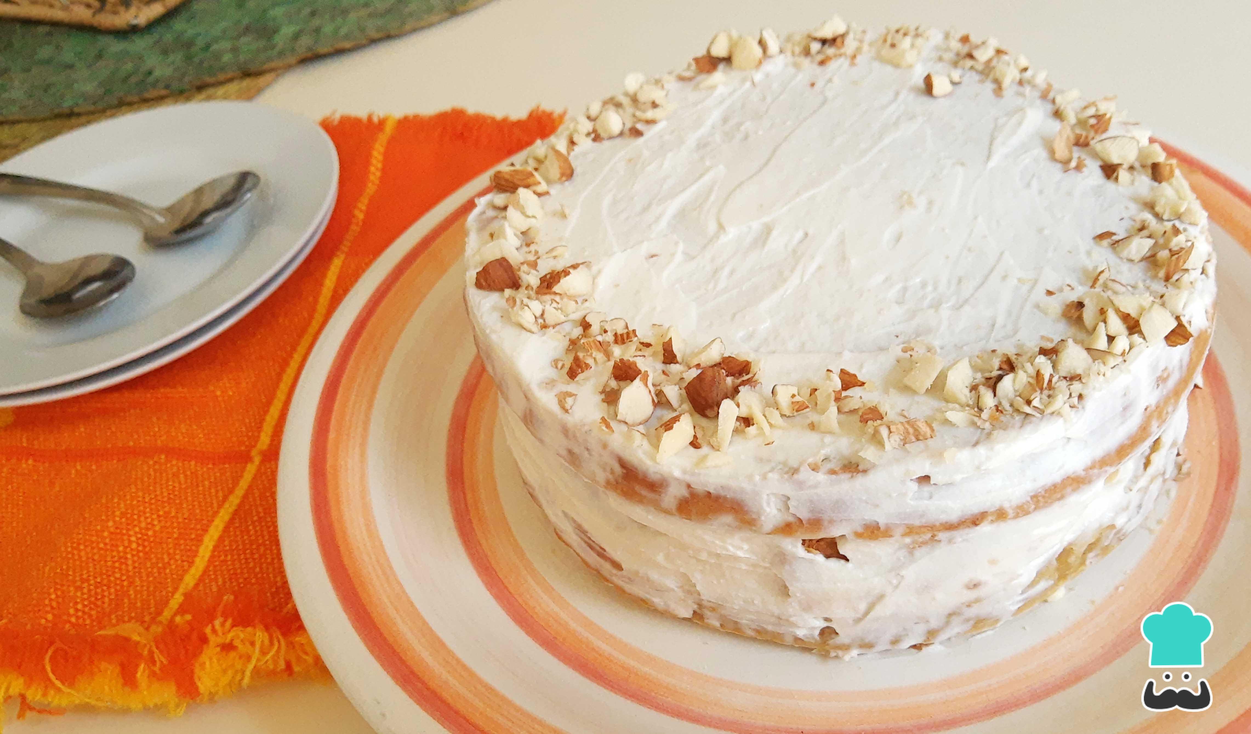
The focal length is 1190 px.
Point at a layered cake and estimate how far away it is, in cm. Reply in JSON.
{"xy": [841, 330], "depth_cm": 27.4}
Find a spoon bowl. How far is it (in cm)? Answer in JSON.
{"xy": [74, 285], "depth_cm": 40.0}
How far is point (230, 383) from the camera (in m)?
0.391
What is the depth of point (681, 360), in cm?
27.2
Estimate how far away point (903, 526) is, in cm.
24.9
